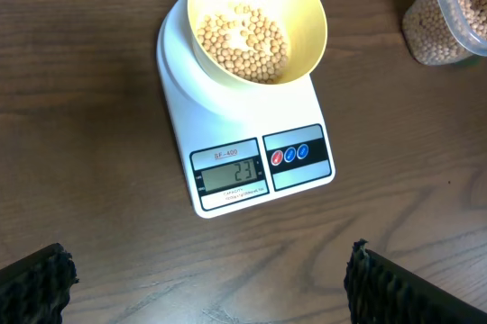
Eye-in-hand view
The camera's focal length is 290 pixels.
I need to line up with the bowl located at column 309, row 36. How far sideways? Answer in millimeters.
86 millimeters to the right
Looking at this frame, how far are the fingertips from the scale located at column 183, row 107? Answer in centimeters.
approximately 19.4 centimeters
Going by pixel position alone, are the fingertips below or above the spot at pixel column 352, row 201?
below
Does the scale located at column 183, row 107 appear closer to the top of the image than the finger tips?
yes
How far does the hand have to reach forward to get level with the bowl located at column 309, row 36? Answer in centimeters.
approximately 21.1 centimeters
